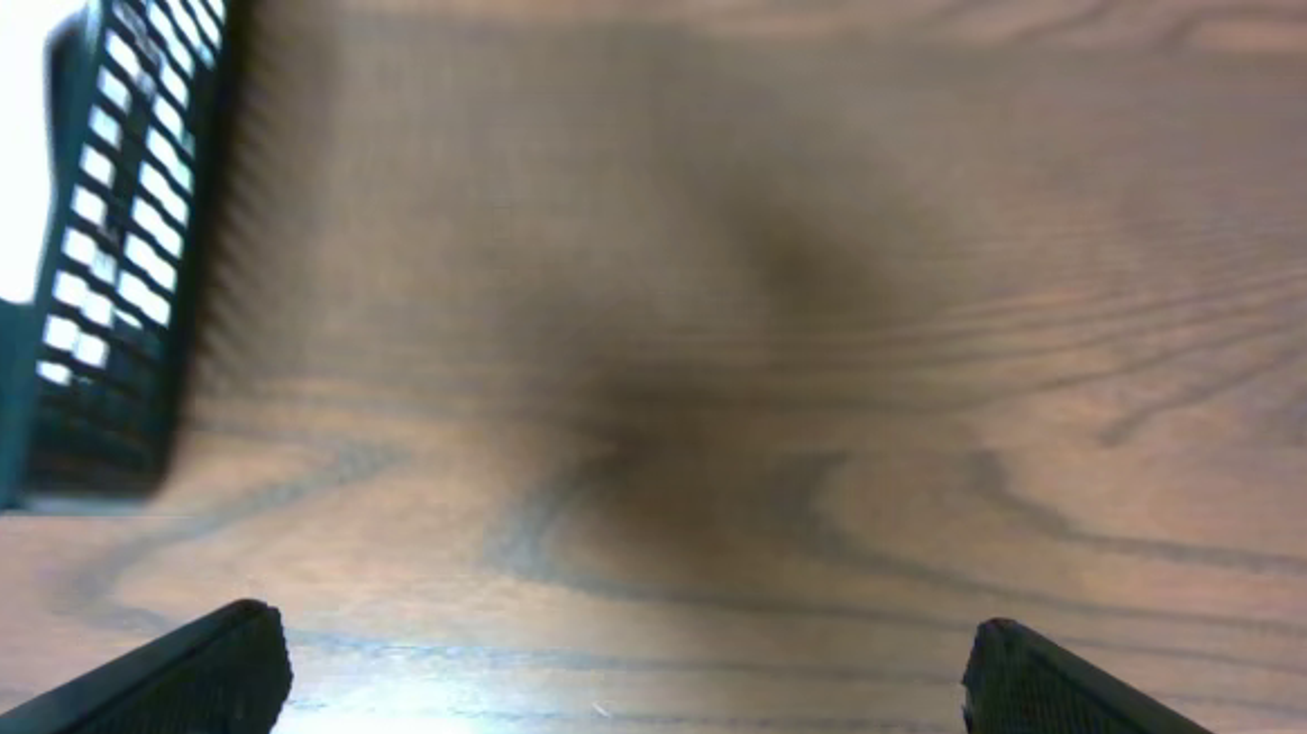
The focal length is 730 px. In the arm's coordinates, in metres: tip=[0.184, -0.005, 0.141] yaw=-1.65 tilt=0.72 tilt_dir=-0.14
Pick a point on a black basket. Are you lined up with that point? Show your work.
Black basket: at (50, 438)
Spot straight below the gripper: (595, 639)
Offset right in the picture ~ -0.143 m
Offset up in the picture ~ 0.050 m
Picture right, in the arm's axes = (cos(yaw), sin(yaw)) = (cos(-1.65), sin(-1.65)) = (-0.079, -0.997)
Picture up, in the arm's axes = (-sin(yaw), cos(yaw)) = (0.997, -0.079)
Move = offset right * picture right + offset up * picture up = -0.143 * (-0.079, -0.997) + 0.050 * (0.997, -0.079) = (0.061, 0.139) m
Target = tip + move = (0.184, -0.005) + (0.061, 0.139) = (0.245, 0.134) m
Distance to move = sqrt(0.061**2 + 0.139**2) = 0.152 m
Lined up (within 0.02 m)? 0.152 >= 0.02, so no
